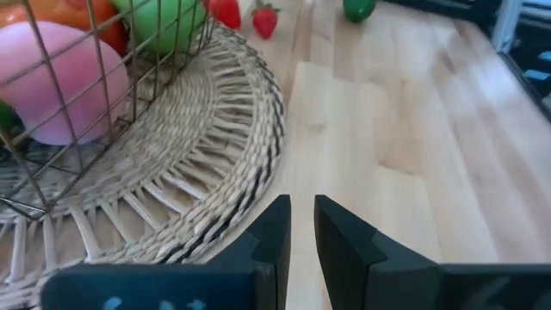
How much distance separates the camera from the point at (357, 278) in cm? Reply in plain English. Answer: Its depth is about 6.3 cm.
How much distance separates the camera from the point at (448, 198) in cm? Reply in plain English. Answer: Its depth is about 23.5 cm.
How much distance separates the camera from the point at (343, 164) in cm? Reply in plain English. Answer: Its depth is about 23.9 cm.
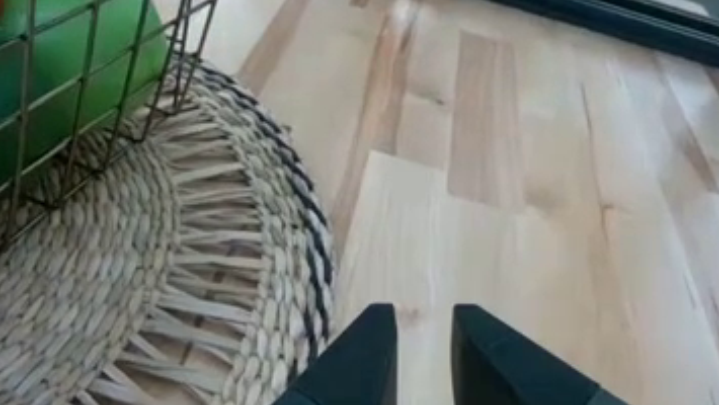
How much distance separates the camera from the point at (450, 185) in cm? Reply in plain English. Answer: Its depth is about 34.6 cm.
How much distance separates the camera from the point at (292, 239) in cm? Reply in plain English. Answer: Its depth is about 27.2 cm.
How much distance separates the camera from the point at (584, 225) in cm? Reply in plain English. Answer: Its depth is about 34.7 cm.
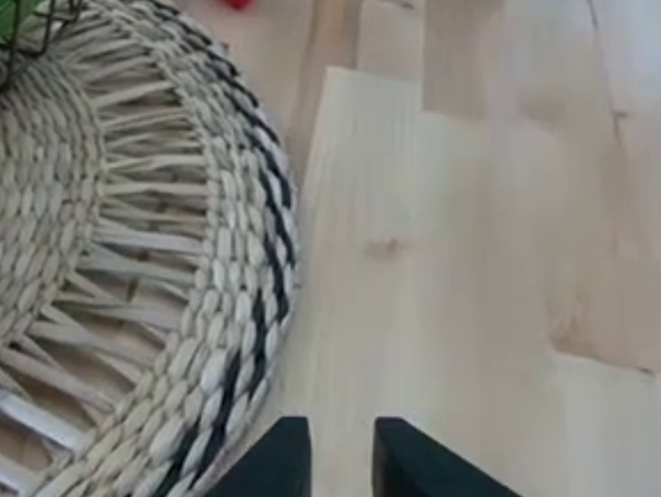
How much distance separates the camera from the point at (227, 278) in cm? Reply in plain English. Answer: Its depth is about 22.0 cm.
How much distance separates the camera from the point at (131, 195) in cm? Reply in plain English. Answer: Its depth is about 24.2 cm.
How much distance separates the camera from the point at (394, 129) in cm? Reply in plain English. Answer: Its depth is about 31.0 cm.
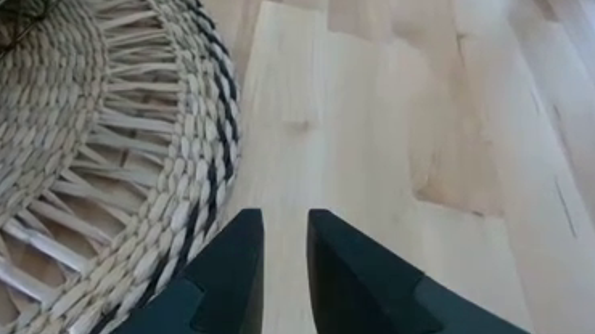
How much distance separates the camera from the point at (394, 270) in cm? Reply in plain English. Answer: Its depth is about 7.9 cm.
How much distance separates the camera from the point at (172, 249) in cm? Reply in plain English. Answer: Its depth is about 19.1 cm.
How much distance separates the camera from the point at (58, 328) in cm? Reply in plain English. Answer: Its depth is about 16.2 cm.
